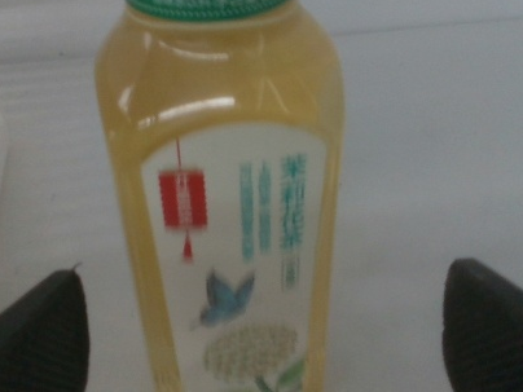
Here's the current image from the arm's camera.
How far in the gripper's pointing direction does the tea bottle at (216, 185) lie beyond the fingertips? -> Looks like 2.2 centimetres.
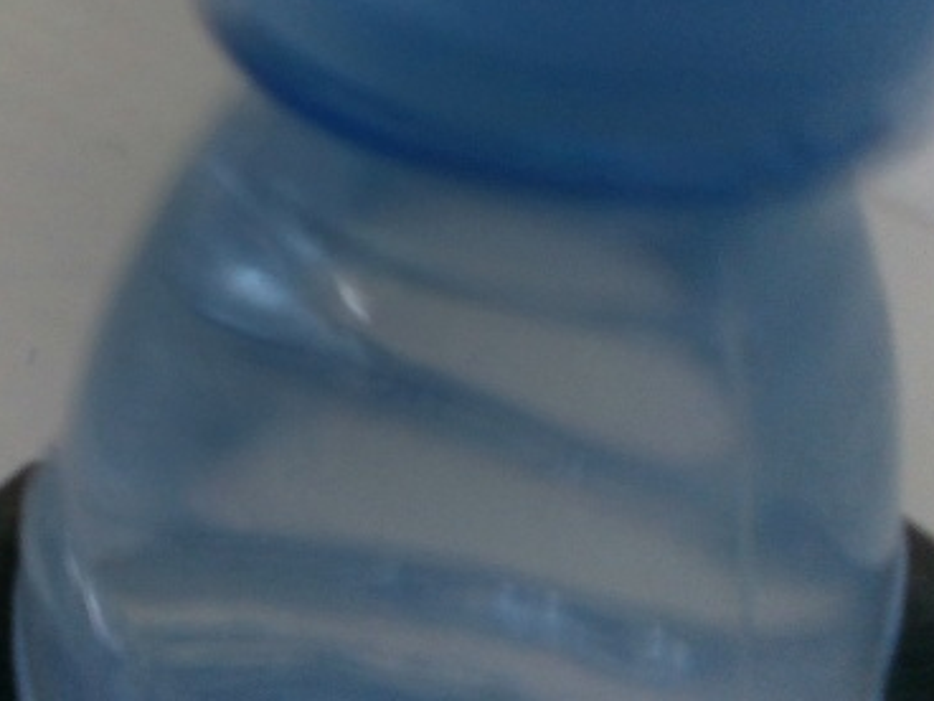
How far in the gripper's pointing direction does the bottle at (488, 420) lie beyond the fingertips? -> Looks like 10.0 centimetres.
